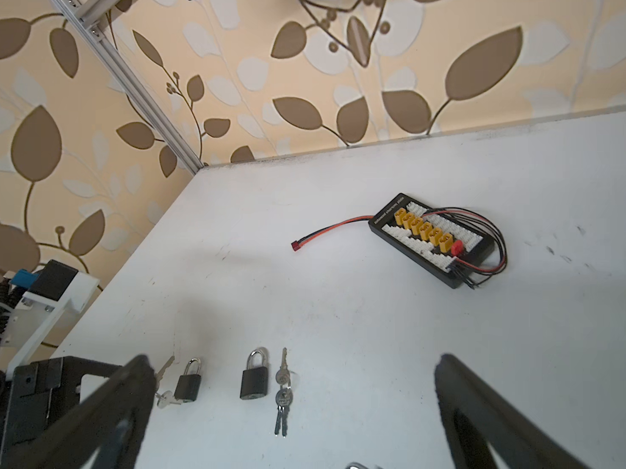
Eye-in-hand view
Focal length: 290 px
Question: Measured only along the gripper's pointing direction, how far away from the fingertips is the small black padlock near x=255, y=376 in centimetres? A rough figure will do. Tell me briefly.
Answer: 16 cm.

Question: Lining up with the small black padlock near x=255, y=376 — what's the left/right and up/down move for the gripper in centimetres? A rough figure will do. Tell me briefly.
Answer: 4 cm to the left and 23 cm down.

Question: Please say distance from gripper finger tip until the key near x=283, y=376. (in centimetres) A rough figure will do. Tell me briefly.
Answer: The gap is 27 cm.

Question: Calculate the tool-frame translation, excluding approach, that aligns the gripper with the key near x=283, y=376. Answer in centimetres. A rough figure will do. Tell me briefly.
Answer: Move 1 cm to the left and 23 cm down.

